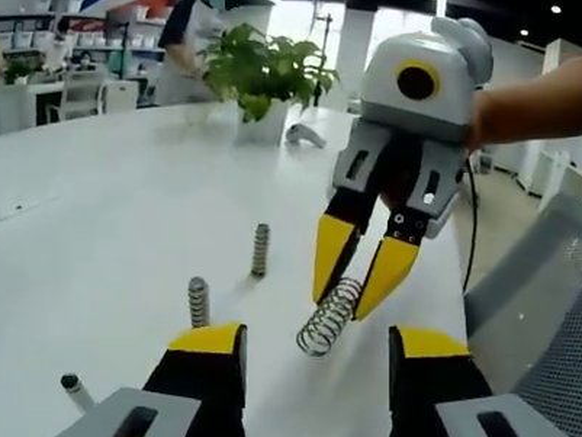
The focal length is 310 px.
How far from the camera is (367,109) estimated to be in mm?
198

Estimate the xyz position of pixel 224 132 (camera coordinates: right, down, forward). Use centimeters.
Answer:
(-20.9, -25.8, 90.3)

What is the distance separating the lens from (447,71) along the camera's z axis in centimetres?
14.7

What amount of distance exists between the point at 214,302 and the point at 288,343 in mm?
78

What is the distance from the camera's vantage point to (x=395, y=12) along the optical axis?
14.137 ft

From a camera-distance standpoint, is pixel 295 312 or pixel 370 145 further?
pixel 295 312

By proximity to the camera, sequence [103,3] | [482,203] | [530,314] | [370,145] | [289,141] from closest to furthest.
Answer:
1. [370,145]
2. [530,314]
3. [289,141]
4. [482,203]
5. [103,3]

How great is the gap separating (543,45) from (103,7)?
7.758 meters

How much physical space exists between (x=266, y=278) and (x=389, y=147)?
18.7cm

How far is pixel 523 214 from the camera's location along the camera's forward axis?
2.939 metres

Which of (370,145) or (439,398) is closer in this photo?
(439,398)

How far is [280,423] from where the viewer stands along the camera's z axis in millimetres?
171

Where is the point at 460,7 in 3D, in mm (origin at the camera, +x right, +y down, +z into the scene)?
(2730, -3422, 3577)

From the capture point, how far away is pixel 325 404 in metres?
0.187

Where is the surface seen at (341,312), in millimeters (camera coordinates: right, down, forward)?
(25, 49, 150)

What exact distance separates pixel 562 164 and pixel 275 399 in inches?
172.65

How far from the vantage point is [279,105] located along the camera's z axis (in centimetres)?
80.5

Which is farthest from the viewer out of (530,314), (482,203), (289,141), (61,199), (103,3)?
(103,3)

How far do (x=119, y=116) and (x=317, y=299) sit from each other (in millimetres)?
1124

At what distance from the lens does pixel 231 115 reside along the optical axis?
47.99 inches

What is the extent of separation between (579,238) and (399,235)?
0.215 m

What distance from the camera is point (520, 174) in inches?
159.99

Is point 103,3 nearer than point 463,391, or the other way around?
point 463,391
